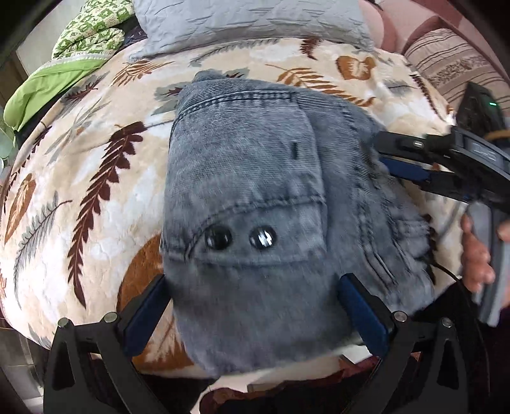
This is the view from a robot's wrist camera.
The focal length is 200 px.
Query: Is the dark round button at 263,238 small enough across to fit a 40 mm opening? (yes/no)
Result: yes
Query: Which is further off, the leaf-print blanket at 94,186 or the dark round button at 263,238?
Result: the leaf-print blanket
